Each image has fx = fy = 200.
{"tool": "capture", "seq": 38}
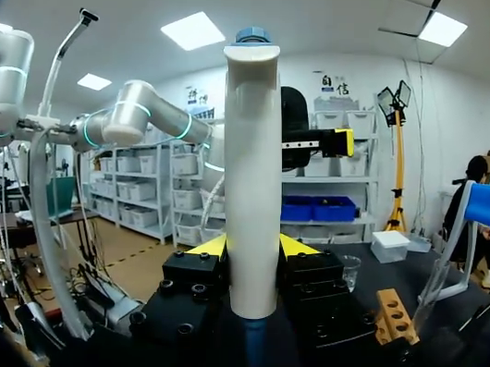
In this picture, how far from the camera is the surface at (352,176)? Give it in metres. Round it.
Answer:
1.7 metres.
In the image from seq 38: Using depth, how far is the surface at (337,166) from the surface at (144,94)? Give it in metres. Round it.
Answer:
1.8 metres.
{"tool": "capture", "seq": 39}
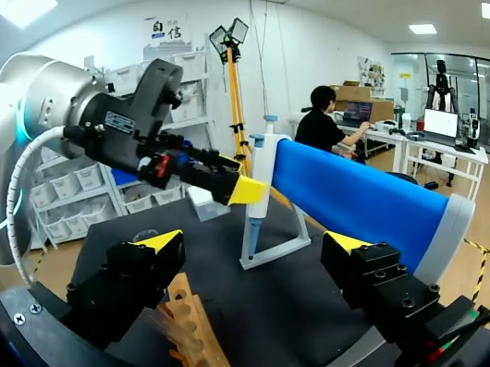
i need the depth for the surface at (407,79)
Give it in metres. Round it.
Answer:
3.3 metres.
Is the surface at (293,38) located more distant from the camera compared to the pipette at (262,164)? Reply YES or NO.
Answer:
YES.
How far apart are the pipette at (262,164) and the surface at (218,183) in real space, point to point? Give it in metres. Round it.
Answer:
0.1 metres.
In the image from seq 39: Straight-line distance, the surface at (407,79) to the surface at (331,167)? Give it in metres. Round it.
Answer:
6.0 metres.
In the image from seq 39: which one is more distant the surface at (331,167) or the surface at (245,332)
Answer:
The surface at (245,332).
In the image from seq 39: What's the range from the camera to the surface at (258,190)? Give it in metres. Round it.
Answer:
0.2 metres.
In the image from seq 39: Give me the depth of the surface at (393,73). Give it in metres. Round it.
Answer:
3.6 metres.
